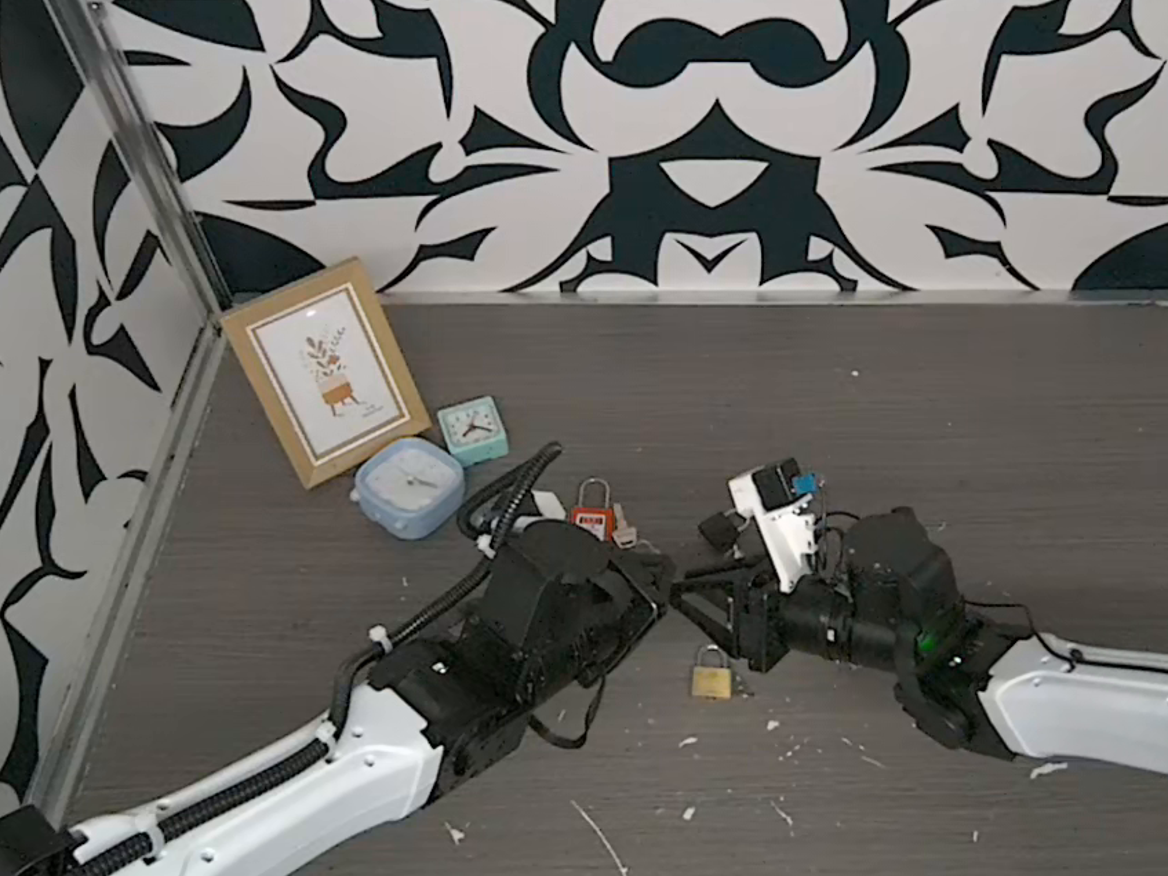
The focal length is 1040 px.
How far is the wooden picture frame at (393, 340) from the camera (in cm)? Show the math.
Edges: (356, 254), (430, 425)
Physical span ~ 19.0 cm
Span in pixels = sqrt((430 - 356)**2 + (425 - 254)**2) = 186 px
Depth = focal length * physical span / span in pixels = 1040 * 19.0 / 186 = 106.2 cm
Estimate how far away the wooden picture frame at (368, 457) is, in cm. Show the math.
Edges: (306, 489), (430, 425)
Physical span ~ 13.8 cm
Span in pixels = sqrt((430 - 306)**2 + (489 - 425)**2) = 140 px
Depth = focal length * physical span / span in pixels = 1040 * 13.8 / 140 = 102.5 cm
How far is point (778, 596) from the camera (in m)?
0.76
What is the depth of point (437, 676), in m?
0.61
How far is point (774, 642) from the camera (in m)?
0.76
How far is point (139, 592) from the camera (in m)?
1.05
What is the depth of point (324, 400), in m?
1.05
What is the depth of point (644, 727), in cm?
91.3
